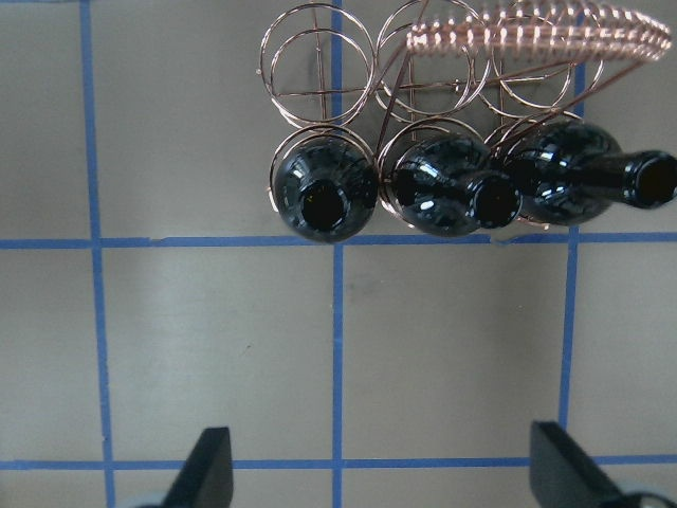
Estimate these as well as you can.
Q1. Checking: how far is pixel x=171, y=258 from pixel x=467, y=445 (inches)? A rough figure will do. Say it as you would aloud.
A1. Fourteen inches.

Q2. Distance of pixel x=571, y=339 from the lens (inches)? A rough figure will do. Say it as you would aloud.
A2. Twenty inches.

Q3. How much distance lies between pixel x=583, y=443 and pixel x=501, y=459, point to point (inches)? A rough figure will do. Say it as you would aloud.
A3. Three inches.

Q4. Along the viewing direction, how far away is pixel x=467, y=445 (inches)? A rough figure will do. Say it as you would aloud.
A4. Twenty inches.

Q5. Checking: how far is pixel x=653, y=397 from my camera right now (inches)? A rough figure will do. Say it as you would aloud.
A5. Twenty inches.

